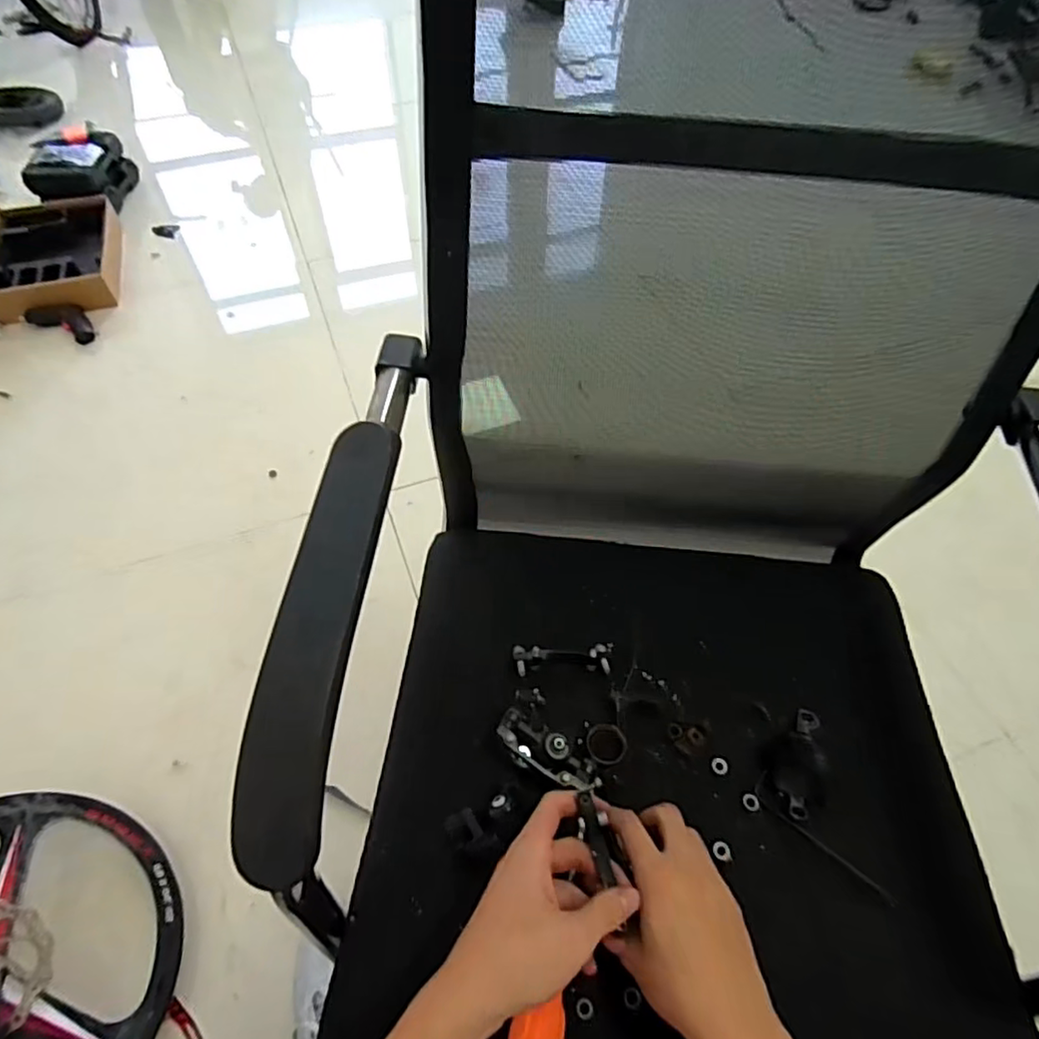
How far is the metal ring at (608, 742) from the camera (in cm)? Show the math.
Edge pixels: (606, 723), (606, 766)
True span ≈ 3.5 cm
Apparent span = 766 - 723 = 43 px
Focal length ≈ 620 px
Distance = focal length · true span / apparent span = 620 · 3.5 / 43 = 50.5 cm
